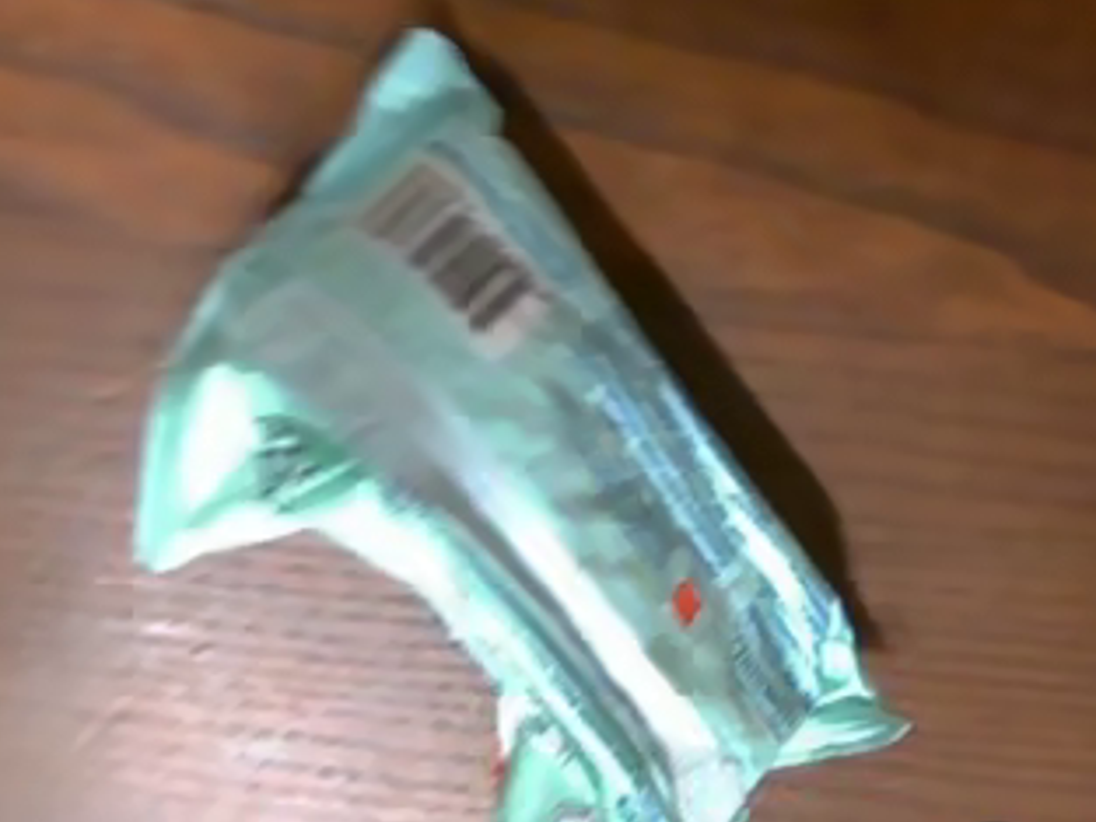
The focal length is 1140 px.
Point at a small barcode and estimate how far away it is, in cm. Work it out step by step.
Position in the image: (425, 222)
Edge pixels: (394, 191), (532, 319)
Span in pixels = √((532 - 394)² + (319 - 191)²) = 188 px
True span ≈ 2.5 cm
Depth = focal length × true span / span in pixels = 1140 × 2.5 / 188 = 15.2 cm
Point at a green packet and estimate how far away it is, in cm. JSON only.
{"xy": [425, 407], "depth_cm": 14.2}
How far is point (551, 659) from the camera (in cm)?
14.8
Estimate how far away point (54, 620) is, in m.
0.192
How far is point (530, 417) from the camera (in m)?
0.146
